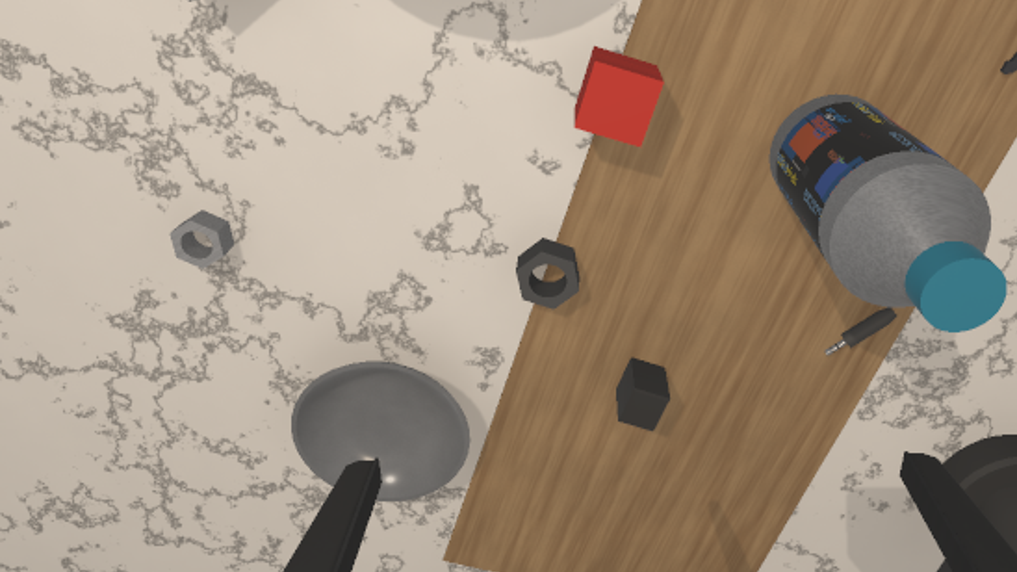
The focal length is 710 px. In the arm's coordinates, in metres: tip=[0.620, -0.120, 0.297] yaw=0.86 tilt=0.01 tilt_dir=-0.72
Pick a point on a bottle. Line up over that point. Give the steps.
Bottle: at (888, 212)
Spot straight below the gripper: (604, 101)
Error right in the picture ≈ 0.106 m
Error up in the picture ≈ -0.021 m
Picture right, in the arm's axes = (cos(yaw), sin(yaw)) = (cos(0.86), sin(0.86)) = (0.652, 0.758)
Picture up, in the arm's axes = (-sin(yaw), cos(yaw)) = (-0.758, 0.652)
Move = error right × picture right + error up × picture up = 0.106 × (0.652, 0.758) + (-0.021) × (-0.758, 0.652) = (0.085, 0.067) m
Target = tip + move = (0.620, -0.120) + (0.085, 0.067) = (0.705, -0.053) m
Length of the move = √(0.085² + 0.067²) = 0.108 m
Lined up to begin with (within 0.02 m)? 0.108 ≥ 0.02, so no
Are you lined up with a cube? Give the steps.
Cube: at (617, 97)
Spot straight below the gripper: (604, 101)
Error right in the picture ≈ 0.007 m
Error up in the picture ≈ 0.002 m
Picture right, in the arm's axes = (cos(yaw), sin(yaw)) = (cos(0.86), sin(0.86)) = (0.652, 0.758)
Picture up, in the arm's axes = (-sin(yaw), cos(yaw)) = (-0.758, 0.652)
Move = error right × picture right + error up × picture up = 0.007 × (0.652, 0.758) + 0.002 × (-0.758, 0.652) = (0.003, 0.007) m
Target = tip + move = (0.620, -0.120) + (0.003, 0.007) = (0.623, -0.113) m
Length of the move = √(0.003² + 0.007²) = 0.008 m
Lined up (within 0.02 m)? 0.008 < 0.02, so yes
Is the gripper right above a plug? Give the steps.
Plug: at (863, 329)
Spot straight below the gripper: (604, 101)
Error right in the picture ≈ 0.154 m
Error up in the picture ≈ -0.146 m
Picture right, in the arm's axes = (cos(yaw), sin(yaw)) = (cos(0.86), sin(0.86)) = (0.652, 0.758)
Picture up, in the arm's axes = (-sin(yaw), cos(yaw)) = (-0.758, 0.652)
Move = error right × picture right + error up × picture up = 0.154 × (0.652, 0.758) + (-0.146) × (-0.758, 0.652) = (0.211, 0.022) m
Target = tip + move = (0.620, -0.120) + (0.211, 0.022) = (0.831, -0.098) m
Length of the move = √(0.211² + 0.022²) = 0.212 m
Lined up (within 0.02 m)? 0.212 ≥ 0.02, so no
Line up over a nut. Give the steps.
Nut: at (544, 288)
Spot straight below the gripper: (604, 101)
Error right in the picture ≈ -0.031 m
Error up in the picture ≈ -0.117 m
Picture right, in the arm's axes = (cos(yaw), sin(yaw)) = (cos(0.86), sin(0.86)) = (0.652, 0.758)
Picture up, in the arm's axes = (-sin(yaw), cos(yaw)) = (-0.758, 0.652)
Move = error right × picture right + error up × picture up = -0.031 × (0.652, 0.758) + (-0.117) × (-0.758, 0.652) = (0.068, -0.100) m
Target = tip + move = (0.620, -0.120) + (0.068, -0.100) = (0.688, -0.220) m
Length of the move = √(0.068² + (-0.100)²) = 0.121 m
Lined up to begin with (within 0.02 m)? 0.121 ≥ 0.02, so no
